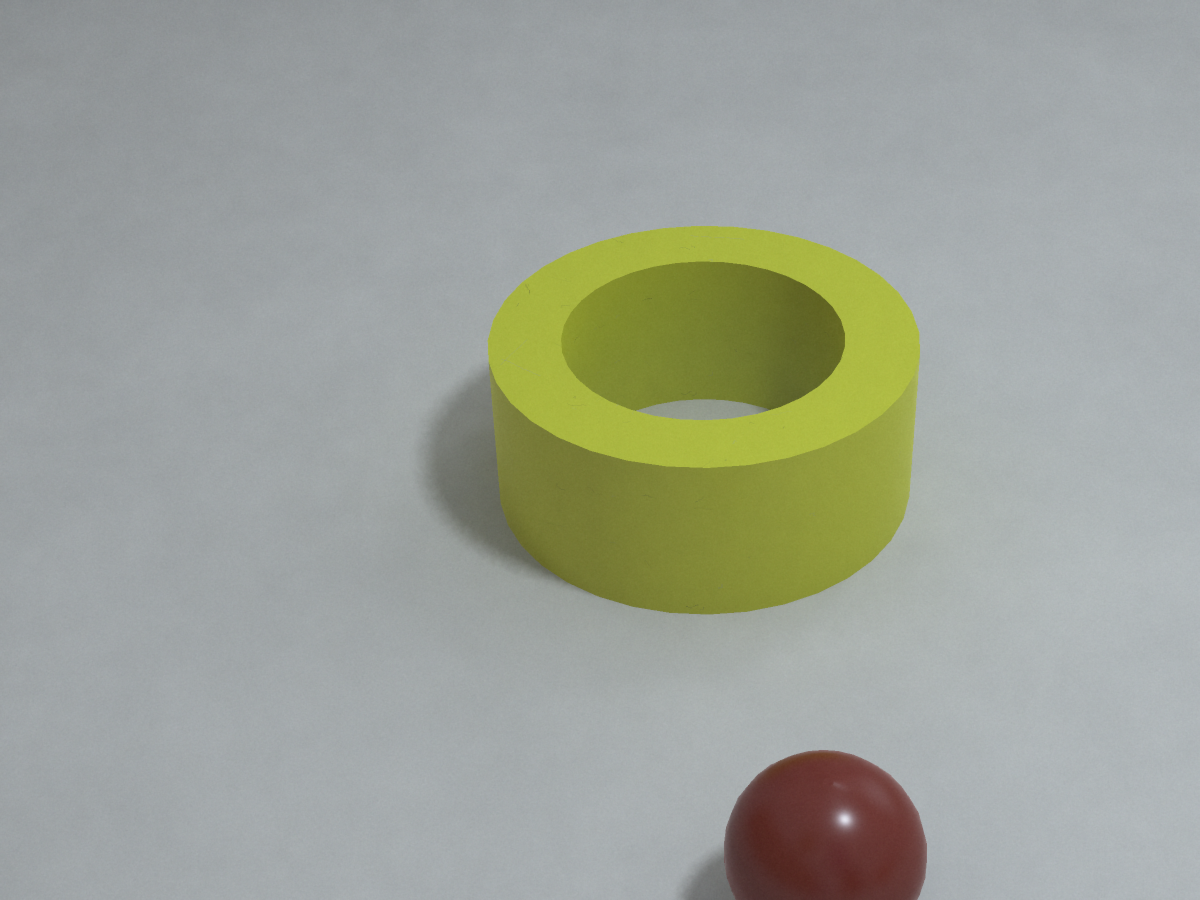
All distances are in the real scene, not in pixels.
From the spot at column 960, row 287 to the spot at column 777, row 828 it is 27.5cm.
Of the spot at column 777, row 828 and the spot at column 669, row 257, the shallower in depth is the spot at column 777, row 828.
The z-distance from the camera to the spot at column 587, row 517 is 50.2cm.
Between the spot at column 773, row 822 and the spot at column 723, row 312, the one that lies farther from the camera is the spot at column 723, row 312.
The segment joining the spot at column 639, row 401 and the spot at column 669, row 257 has a length of 4.7cm.
The distance from the camera to the spot at column 960, row 287 is 62.9cm.
